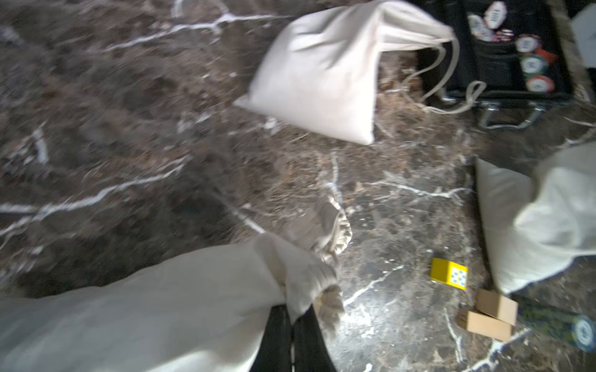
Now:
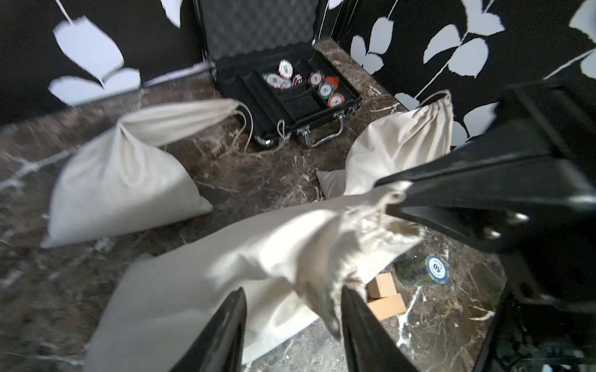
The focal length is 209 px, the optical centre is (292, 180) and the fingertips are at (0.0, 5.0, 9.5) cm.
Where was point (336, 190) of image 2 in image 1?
[508, 192]
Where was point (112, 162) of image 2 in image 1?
[355, 49]
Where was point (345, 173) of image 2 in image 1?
[539, 181]
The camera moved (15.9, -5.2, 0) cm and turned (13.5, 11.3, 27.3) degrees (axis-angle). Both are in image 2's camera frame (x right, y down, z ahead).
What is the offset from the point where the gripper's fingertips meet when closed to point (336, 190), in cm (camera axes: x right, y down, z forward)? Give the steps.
Match in image 1: (508, 192)
Lens distortion: small
With the camera's turn undone = (508, 192) rotated by (-13.5, -11.3, -27.3) degrees = (431, 158)
Shift in x = 431 - 336 = 95 px
Pixels from centre = 431 - 292 = 139 px
Depth = (focal length × move right - pixels from centre × move ahead) / shift = (209 × 15.9 - 139 × 0) / 95 = (3323.1 - 0) / 95 = 3323.1 / 95 = 35.0 cm
Right of the camera ≈ 7.2 cm
Down from the camera ≈ 1.5 cm
Offset = (right, down, depth) - fingertips = (7.2, 1.5, 35.0) - (0.0, 5.0, 9.5) = (7.2, -3.5, 25.5) cm
Between the fingers? no
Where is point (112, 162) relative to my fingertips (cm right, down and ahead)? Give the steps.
Match in image 1: (355, 49)
Lens distortion: small
With the camera's turn undone = (355, 49) rotated by (-13.5, -11.3, -27.3) degrees = (261, 106)
Shift in x = 261 - 112 = 149 px
Pixels from centre = 261 - 292 = -31 px
Depth = (focal length × move right - pixels from centre × move ahead) / shift = (209 × 15.9 - (-31) × 0) / 149 = (3323.1 - 0) / 149 = 3323.1 / 149 = 22.3 cm
Right of the camera = (x - centre x) × depth / focal length = (112 - 292) × 22.3 / 209 = -19.2 cm
Down from the camera = (y - centre y) × depth / focal length = (162 - 180) × 22.3 / 209 = -1.9 cm
Offset = (right, down, depth) - fingertips = (-19.2, -1.9, 22.3) - (0.0, 5.0, 9.5) = (-19.2, -6.9, 12.8) cm
Between the fingers? no
